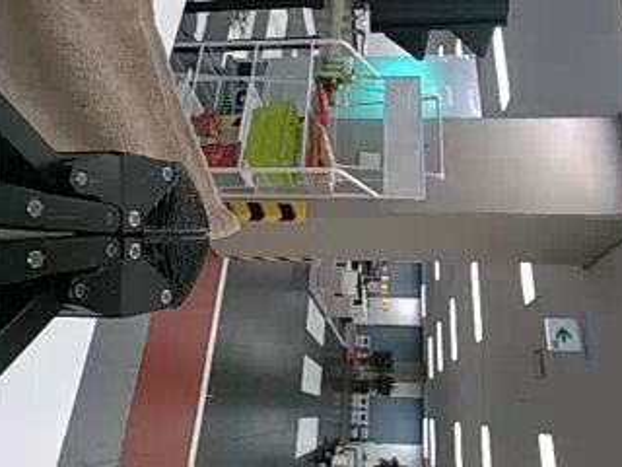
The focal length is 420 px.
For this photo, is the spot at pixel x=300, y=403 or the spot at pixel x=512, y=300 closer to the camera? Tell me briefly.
It looks like the spot at pixel x=512, y=300 is nearer.
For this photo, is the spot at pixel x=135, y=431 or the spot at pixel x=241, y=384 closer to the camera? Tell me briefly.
It looks like the spot at pixel x=135, y=431 is nearer.
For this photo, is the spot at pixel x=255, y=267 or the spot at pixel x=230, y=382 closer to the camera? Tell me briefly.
It looks like the spot at pixel x=230, y=382 is nearer.
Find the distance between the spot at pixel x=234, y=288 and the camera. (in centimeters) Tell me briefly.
Looks like 373 centimeters.
